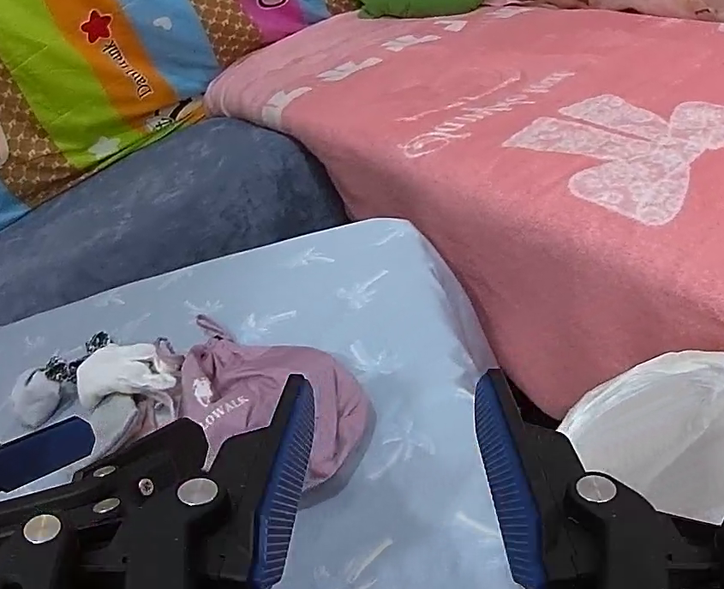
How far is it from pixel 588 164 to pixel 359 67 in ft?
1.772

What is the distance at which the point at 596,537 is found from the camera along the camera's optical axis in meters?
0.071

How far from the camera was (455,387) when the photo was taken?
1.220 ft

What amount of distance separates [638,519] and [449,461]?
0.866 feet

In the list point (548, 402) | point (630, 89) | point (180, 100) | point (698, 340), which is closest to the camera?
point (698, 340)

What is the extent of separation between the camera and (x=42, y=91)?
850mm

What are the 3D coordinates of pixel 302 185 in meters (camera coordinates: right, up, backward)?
(-0.100, 0.179, -0.864)

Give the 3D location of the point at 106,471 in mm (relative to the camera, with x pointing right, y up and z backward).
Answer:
(-71, -50, -130)

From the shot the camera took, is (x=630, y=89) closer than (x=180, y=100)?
Yes

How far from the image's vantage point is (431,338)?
0.414m

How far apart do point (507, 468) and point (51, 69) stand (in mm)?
1082

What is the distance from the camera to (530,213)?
445 mm

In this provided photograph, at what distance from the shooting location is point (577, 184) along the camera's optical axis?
17.16 inches

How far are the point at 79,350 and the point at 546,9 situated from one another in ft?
3.400

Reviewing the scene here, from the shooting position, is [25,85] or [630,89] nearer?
[630,89]

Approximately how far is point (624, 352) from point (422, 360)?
0.565 feet

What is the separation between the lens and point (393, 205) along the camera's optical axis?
648 mm

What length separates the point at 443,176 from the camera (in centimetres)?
53.3

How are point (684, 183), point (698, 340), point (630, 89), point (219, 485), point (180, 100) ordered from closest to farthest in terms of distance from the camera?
1. point (219, 485)
2. point (698, 340)
3. point (684, 183)
4. point (630, 89)
5. point (180, 100)

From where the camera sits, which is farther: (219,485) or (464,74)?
(464,74)

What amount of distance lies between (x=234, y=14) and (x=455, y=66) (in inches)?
22.08

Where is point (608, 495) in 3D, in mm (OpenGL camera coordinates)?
(39, -33, -75)

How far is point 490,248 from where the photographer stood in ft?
1.661
